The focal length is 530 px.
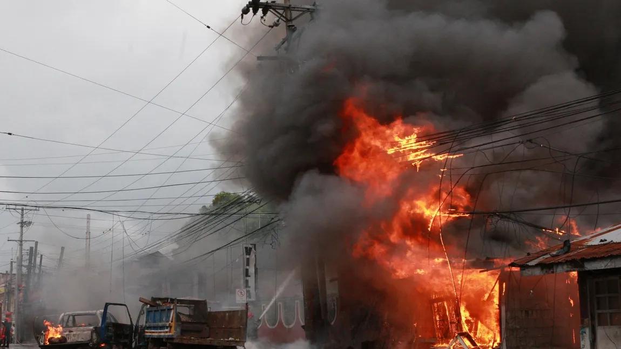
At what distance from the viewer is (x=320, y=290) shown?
2045 centimetres

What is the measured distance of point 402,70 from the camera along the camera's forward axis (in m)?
17.4

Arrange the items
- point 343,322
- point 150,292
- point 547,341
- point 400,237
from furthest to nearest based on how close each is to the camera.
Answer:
point 150,292, point 343,322, point 400,237, point 547,341

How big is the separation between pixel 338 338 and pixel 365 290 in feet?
7.16

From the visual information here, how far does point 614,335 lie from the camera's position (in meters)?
9.73

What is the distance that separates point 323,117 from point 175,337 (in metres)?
8.17

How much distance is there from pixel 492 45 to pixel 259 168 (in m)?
9.08

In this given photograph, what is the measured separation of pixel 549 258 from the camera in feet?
34.6

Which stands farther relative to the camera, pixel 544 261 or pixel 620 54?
pixel 620 54

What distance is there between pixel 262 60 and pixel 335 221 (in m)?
6.49

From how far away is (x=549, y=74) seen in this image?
1733 centimetres

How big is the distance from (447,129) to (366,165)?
9.30ft

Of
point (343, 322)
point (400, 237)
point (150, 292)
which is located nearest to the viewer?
point (400, 237)

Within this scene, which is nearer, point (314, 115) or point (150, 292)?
point (314, 115)

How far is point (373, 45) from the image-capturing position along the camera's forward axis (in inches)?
670

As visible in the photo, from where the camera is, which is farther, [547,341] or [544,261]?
[547,341]

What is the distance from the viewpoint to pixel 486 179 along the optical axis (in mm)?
17375

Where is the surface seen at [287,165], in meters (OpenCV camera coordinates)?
(-0.81, -0.31, 18.91)

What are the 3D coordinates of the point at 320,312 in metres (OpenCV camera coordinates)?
(0.39, 5.32, 20.66)

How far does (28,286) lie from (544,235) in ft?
132

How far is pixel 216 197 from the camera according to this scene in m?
49.9

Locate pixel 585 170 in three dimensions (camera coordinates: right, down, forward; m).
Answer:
(9.90, -0.16, 19.27)

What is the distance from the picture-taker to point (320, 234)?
18.0 metres
